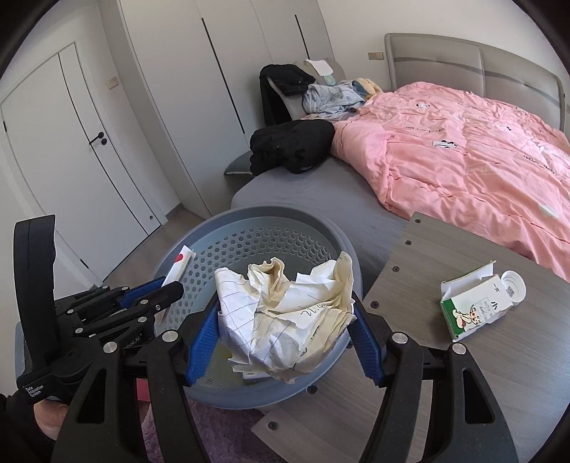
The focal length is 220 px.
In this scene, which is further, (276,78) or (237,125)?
(237,125)

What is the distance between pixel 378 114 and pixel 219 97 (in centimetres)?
100.0

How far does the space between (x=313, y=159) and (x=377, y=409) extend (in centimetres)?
64.8

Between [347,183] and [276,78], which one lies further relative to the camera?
[276,78]

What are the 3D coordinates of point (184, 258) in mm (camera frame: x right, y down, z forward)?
(-99, 19, 200)

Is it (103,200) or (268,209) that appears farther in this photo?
(103,200)

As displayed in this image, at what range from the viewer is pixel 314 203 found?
1.835ft

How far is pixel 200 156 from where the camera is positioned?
1271mm

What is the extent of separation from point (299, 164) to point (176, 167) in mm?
1008

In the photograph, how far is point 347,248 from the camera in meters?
0.22

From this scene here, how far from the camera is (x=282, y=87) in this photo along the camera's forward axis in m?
1.21

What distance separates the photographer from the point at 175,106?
101.0 centimetres

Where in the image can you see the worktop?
[499,374]

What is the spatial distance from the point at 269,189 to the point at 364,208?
31.4 cm

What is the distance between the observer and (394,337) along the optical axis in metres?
0.07

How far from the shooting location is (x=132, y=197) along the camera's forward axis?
4.778 feet

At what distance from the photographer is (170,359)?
61 millimetres

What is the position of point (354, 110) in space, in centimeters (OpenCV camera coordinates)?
(44.4, -82.8, 118.7)
